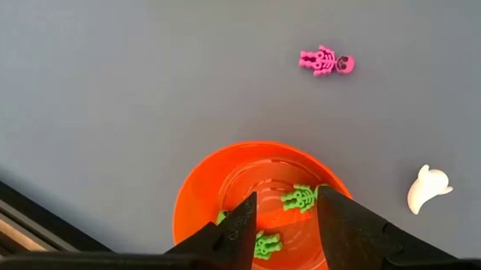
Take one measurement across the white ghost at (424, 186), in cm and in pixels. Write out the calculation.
Actual size ≈ 2.6 cm
Edge pixels: (407, 198), (444, 173)
Size in the image = √((444 − 407)² + (198 − 173)²) = 45 px
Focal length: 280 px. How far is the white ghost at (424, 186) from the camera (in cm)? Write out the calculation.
Depth = focal length × actual size ÷ size in the image = 280 × 2.6 ÷ 45 = 16.2 cm
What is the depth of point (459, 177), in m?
0.17
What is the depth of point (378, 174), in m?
0.18
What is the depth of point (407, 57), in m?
0.17
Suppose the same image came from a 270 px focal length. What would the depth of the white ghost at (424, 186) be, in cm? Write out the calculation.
Depth = focal length × actual size ÷ size in the image = 270 × 2.6 ÷ 45 = 15.6 cm
